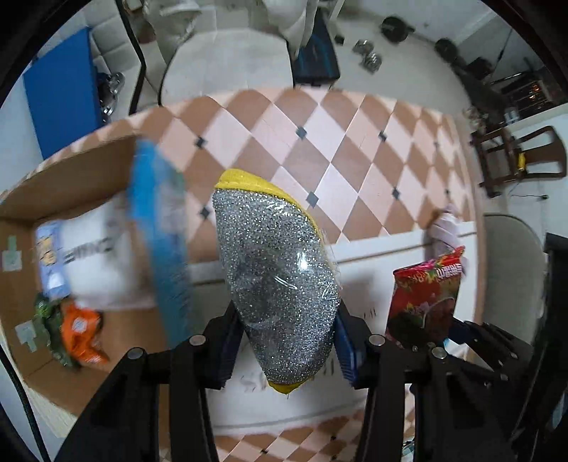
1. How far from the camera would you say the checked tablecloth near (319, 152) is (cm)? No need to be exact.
27 cm.
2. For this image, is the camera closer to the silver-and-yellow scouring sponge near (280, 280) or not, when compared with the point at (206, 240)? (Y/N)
Y.
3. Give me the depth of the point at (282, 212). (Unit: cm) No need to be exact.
11 cm.
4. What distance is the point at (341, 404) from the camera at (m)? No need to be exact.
0.27 m.
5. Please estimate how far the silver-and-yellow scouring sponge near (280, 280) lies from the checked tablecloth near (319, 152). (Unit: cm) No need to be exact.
22 cm.
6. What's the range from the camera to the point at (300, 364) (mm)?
98 mm.
